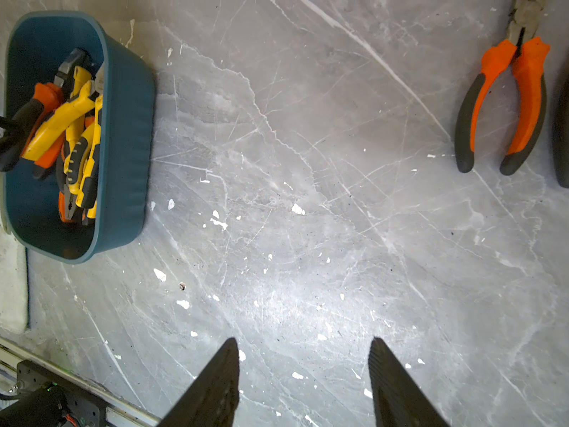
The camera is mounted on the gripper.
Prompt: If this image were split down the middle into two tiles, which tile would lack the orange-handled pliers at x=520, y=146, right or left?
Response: left

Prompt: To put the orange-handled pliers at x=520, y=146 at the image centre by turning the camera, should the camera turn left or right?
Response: right

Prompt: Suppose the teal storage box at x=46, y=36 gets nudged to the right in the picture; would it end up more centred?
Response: yes

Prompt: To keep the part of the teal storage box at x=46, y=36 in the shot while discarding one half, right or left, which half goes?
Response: right

